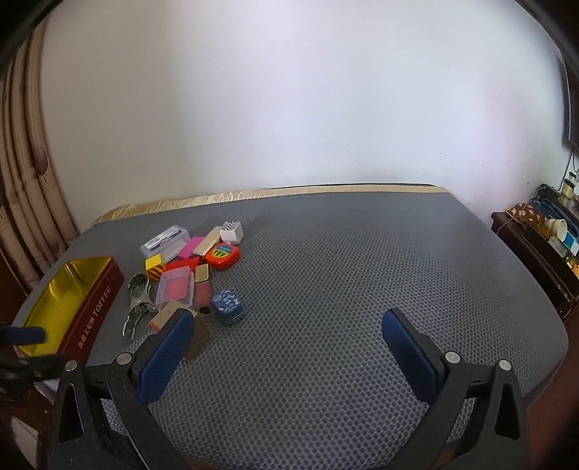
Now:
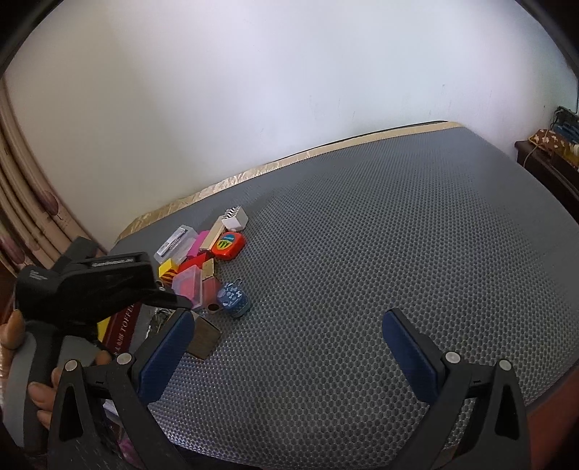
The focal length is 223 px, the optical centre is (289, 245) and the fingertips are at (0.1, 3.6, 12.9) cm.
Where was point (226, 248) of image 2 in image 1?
[222, 258]
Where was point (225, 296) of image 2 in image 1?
[221, 301]
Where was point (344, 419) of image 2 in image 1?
[338, 436]
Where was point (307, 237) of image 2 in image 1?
[302, 264]
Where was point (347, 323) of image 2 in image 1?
[336, 345]
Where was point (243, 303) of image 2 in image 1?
[239, 311]
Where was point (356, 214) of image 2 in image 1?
[348, 252]
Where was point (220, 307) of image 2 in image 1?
[212, 311]
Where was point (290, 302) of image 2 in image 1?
[284, 318]
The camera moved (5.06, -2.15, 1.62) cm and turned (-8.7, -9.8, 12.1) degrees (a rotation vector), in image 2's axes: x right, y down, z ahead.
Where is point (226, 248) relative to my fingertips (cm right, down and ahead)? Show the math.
In image 1: (222, 258)
Lens distortion: small
Corrected for the turn = (222, 258) rotated by (8.7, 9.8, -12.1) degrees = (262, 234)
Parallax in x = 262 − 226 = 36 px
Pixels from centre = 262 − 289 = -27 px
Depth = (focal length × move right − pixels from centre × move ahead) / parallax = (223 × 5.06 − (-27) × 1.62) / 36 = (1128.38 − (-43.74)) / 36 = 1172.12 / 36 = 32.6 cm
Right of the camera ≈ -9.4 cm
Down from the camera ≈ 0.4 cm
Offset = (right, down, depth) − fingertips = (-9.4, 0.4, 32.6) − (0.1, 3.6, 12.9) = (-9.5, -3.2, 19.7) cm
Would the fingertips close on that exact spot? no
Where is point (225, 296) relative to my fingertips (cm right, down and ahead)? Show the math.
In image 1: (221, 301)
Lens distortion: small
Corrected for the turn = (221, 301) rotated by (8.7, 9.8, -12.1) degrees = (271, 273)
Parallax in x = 271 − 225 = 46 px
Pixels from centre = 271 − 289 = -18 px
Depth = (focal length × move right − pixels from centre × move ahead) / parallax = (223 × 5.06 − (-18) × 1.62) / 46 = (1128.38 − (-29.16)) / 46 = 1157.54 / 46 = 25.2 cm
Right of the camera ≈ -7.6 cm
Down from the camera ≈ 6.0 cm
Offset = (right, down, depth) − fingertips = (-7.6, 6.0, 25.2) − (0.1, 3.6, 12.9) = (-7.7, 2.4, 12.3) cm
Would the fingertips close on that exact spot? no
